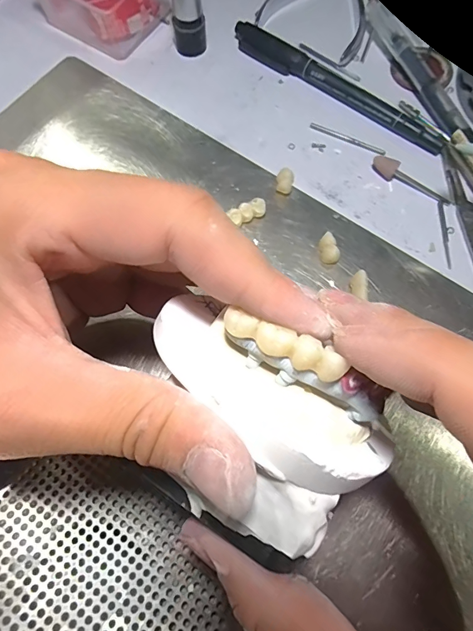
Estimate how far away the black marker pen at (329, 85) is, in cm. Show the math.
Opposite edges: (235, 31), (442, 146)
Actual size parallel to the image plane: about 13.6 cm
Size in the image = sqrt((442 - 235)^2 + (146 - 31)^2) = 237 px
Focal length: about 390 px
Depth = focal length * actual size / size in the image = 390 * 13.6 / 237 = 22.4 cm
